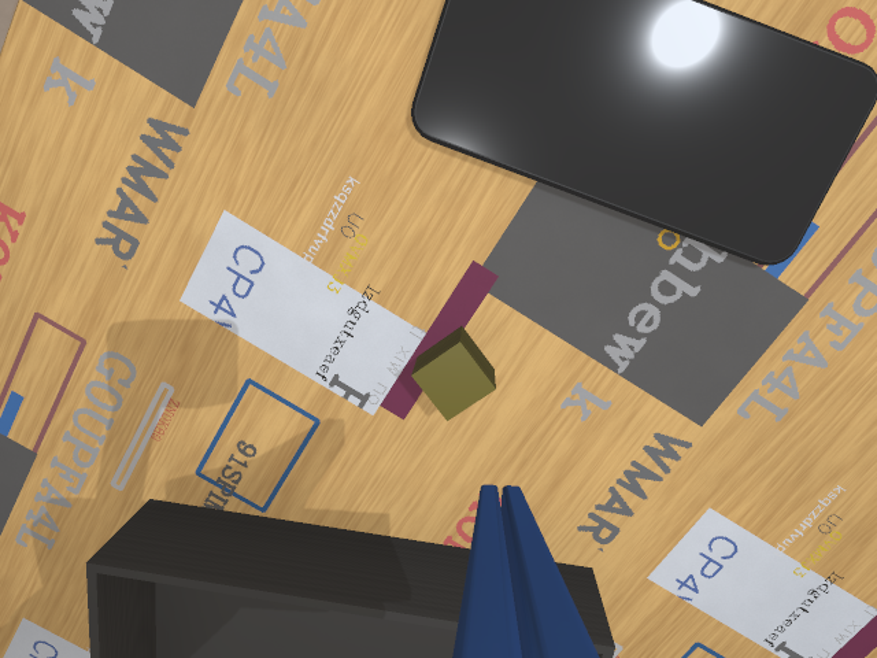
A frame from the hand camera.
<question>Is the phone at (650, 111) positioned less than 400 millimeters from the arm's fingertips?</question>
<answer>Yes</answer>
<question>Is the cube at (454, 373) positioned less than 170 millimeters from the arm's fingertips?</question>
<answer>Yes</answer>
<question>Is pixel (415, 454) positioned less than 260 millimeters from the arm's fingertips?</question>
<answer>Yes</answer>
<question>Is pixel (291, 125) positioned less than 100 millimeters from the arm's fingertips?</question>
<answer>No</answer>
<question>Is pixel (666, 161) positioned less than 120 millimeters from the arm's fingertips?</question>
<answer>No</answer>
